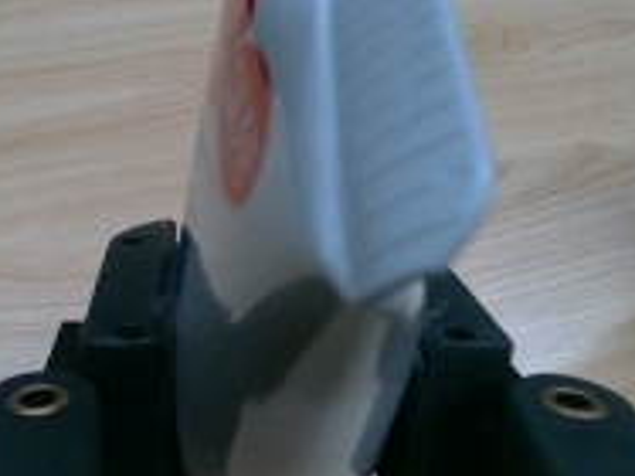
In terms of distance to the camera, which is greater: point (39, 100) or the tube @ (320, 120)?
Point (39, 100).

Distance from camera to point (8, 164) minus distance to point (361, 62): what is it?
Approximately 15.4 centimetres.

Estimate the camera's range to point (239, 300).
Approximately 7.1 centimetres.

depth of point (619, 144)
Approximately 27.6 centimetres.

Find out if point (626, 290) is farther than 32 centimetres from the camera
No.

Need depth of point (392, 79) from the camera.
Approximately 6.4 centimetres.

